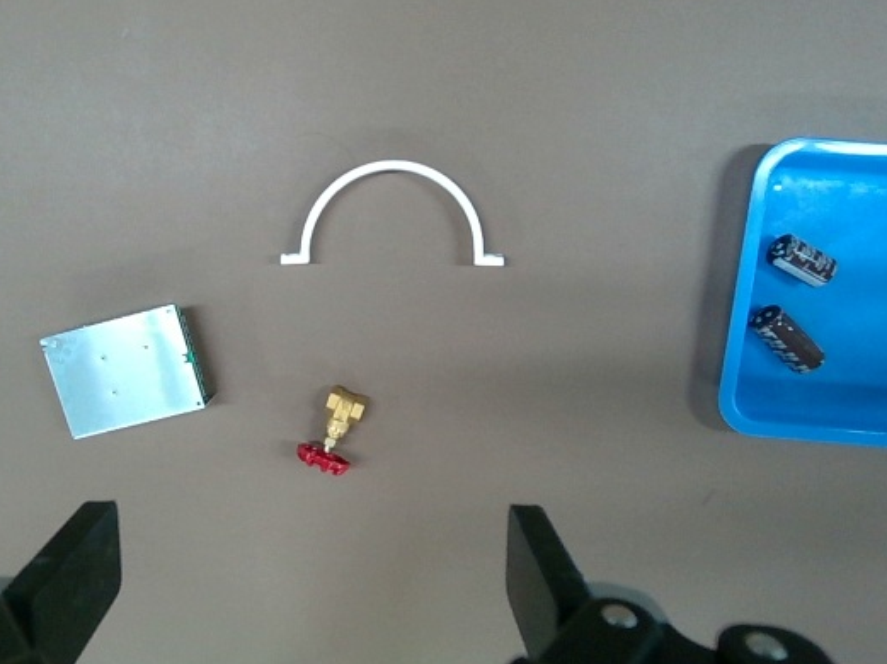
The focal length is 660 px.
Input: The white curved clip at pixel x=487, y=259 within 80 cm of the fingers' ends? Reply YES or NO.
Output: YES.
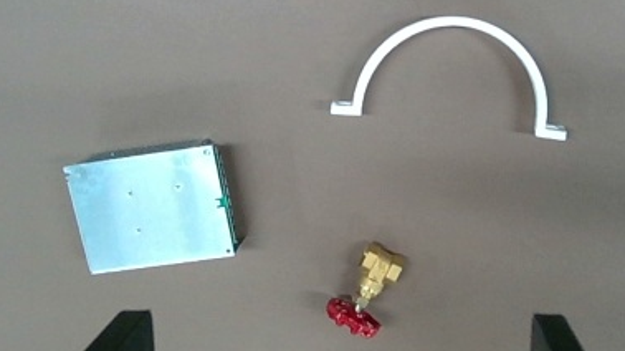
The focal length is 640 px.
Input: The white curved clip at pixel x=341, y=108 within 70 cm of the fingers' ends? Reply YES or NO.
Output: YES.
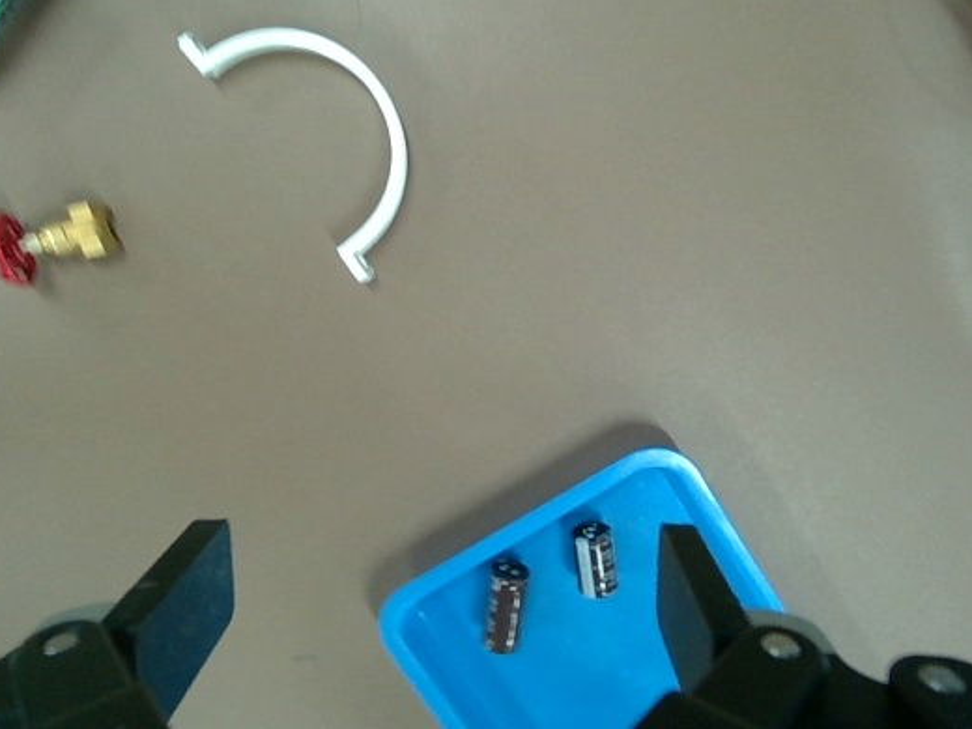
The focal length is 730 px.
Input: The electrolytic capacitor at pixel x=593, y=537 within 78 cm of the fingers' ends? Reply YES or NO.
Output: YES.
